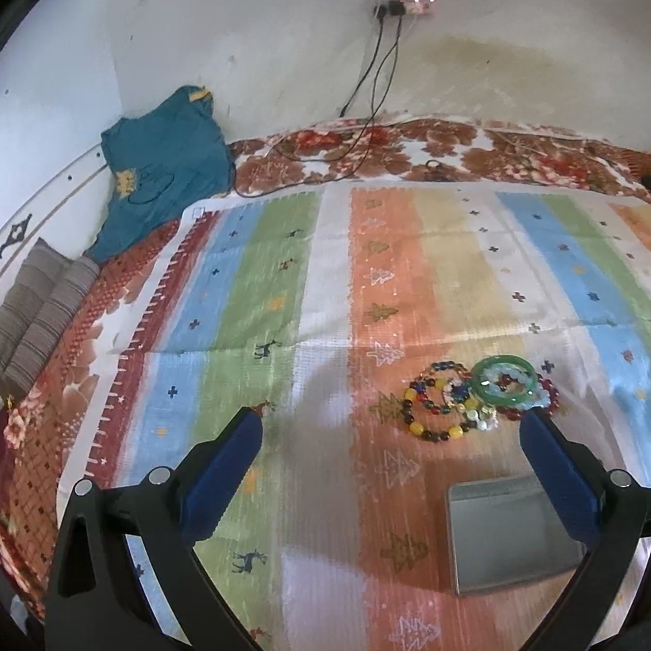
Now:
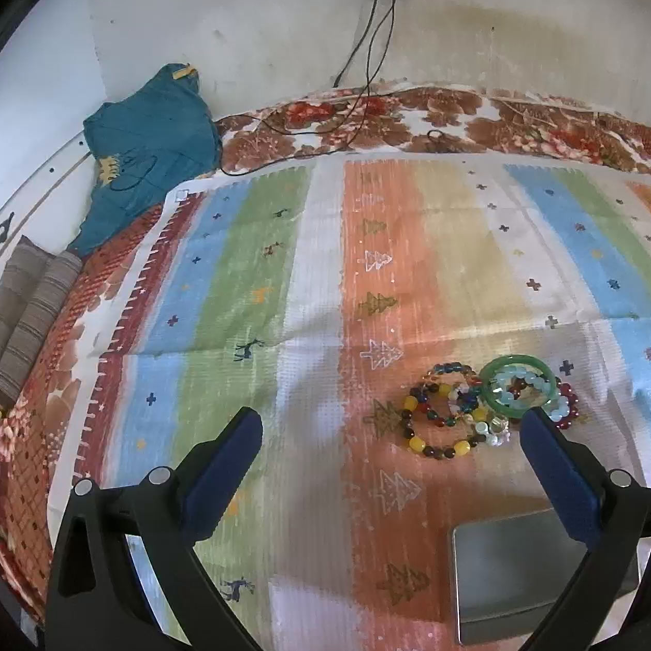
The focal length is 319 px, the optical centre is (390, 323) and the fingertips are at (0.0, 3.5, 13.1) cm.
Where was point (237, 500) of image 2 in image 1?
[254, 478]
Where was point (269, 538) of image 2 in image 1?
[283, 511]
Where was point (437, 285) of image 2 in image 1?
[434, 297]
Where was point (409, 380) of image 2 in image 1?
[409, 375]
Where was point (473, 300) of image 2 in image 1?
[465, 310]
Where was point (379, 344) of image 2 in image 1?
[383, 345]
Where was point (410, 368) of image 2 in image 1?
[411, 365]
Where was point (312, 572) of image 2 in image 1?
[322, 540]
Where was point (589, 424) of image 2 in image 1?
[569, 415]
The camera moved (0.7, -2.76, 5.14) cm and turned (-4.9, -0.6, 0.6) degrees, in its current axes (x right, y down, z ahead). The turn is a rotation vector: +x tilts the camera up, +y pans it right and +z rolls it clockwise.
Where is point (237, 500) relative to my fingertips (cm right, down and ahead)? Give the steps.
Match in image 1: (254, 478)
Lens distortion: too large to triangulate
Depth by eye ≈ 22.7 cm
Right of the camera ≈ -13.5 cm
Down from the camera ≈ 15.7 cm
Offset = (right, down, depth) - fingertips = (-13.5, 15.7, 22.7) - (0.0, 3.5, 13.1) = (-13.5, 12.2, 9.6) cm
Between the fingers? no
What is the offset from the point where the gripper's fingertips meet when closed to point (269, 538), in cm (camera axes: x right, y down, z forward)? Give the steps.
Match in image 1: (283, 511)
Lens distortion: too large to triangulate
Depth by eye ≈ 20.8 cm
Right of the camera ≈ -10.2 cm
Down from the camera ≈ 18.1 cm
Offset = (right, down, depth) - fingertips = (-10.2, 18.1, 20.8) - (0.0, 3.5, 13.1) = (-10.2, 14.6, 7.7) cm
Between the fingers? no
